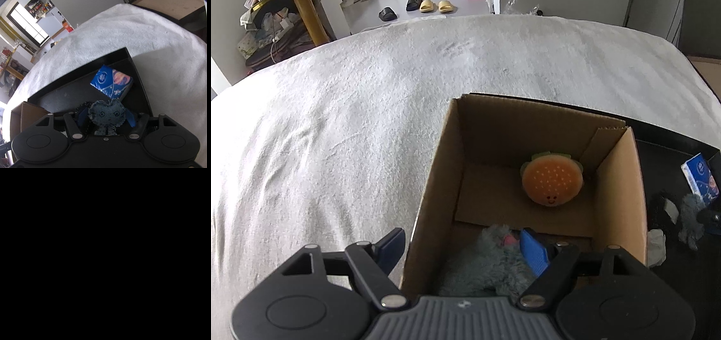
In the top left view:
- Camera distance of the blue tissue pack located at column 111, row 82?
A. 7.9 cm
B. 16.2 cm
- B.
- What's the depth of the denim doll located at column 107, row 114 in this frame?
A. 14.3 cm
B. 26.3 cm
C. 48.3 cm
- A.
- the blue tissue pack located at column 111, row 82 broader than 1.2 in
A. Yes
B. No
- A.
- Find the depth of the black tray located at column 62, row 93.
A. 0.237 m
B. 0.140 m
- A.
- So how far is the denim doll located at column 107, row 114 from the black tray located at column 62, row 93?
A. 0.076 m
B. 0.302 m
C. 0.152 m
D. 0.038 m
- C.
